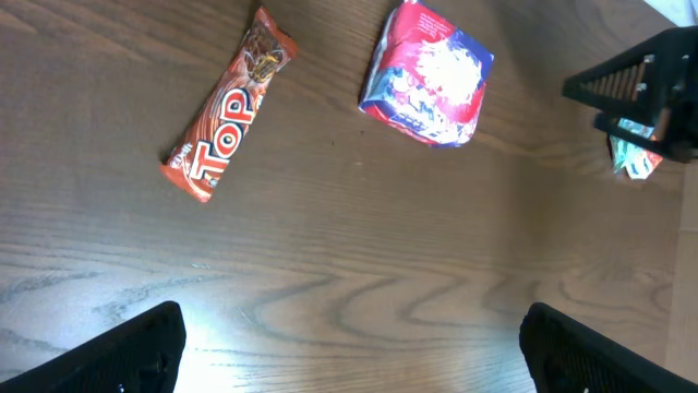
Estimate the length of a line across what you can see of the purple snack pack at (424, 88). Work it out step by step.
Actual span ~ 12.6 cm
Edge pixels: (407, 133), (451, 24)
Apparent span = sqrt((451 - 407)**2 + (133 - 24)**2) = 118 px
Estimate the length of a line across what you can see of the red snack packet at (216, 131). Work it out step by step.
Actual span ~ 17.2 cm
Edge pixels: (182, 188), (280, 29)
Apparent span = sqrt((280 - 182)**2 + (188 - 29)**2) = 187 px
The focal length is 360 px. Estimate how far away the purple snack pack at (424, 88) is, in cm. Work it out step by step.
Depth = focal length * actual span / apparent span = 360 * 12.6 / 118 = 38.4 cm
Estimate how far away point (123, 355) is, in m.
0.072
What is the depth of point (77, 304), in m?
0.287
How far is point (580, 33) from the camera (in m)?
0.572
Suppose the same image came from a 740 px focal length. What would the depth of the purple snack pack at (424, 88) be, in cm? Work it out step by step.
Depth = focal length * actual span / apparent span = 740 * 12.6 / 118 = 79.0 cm
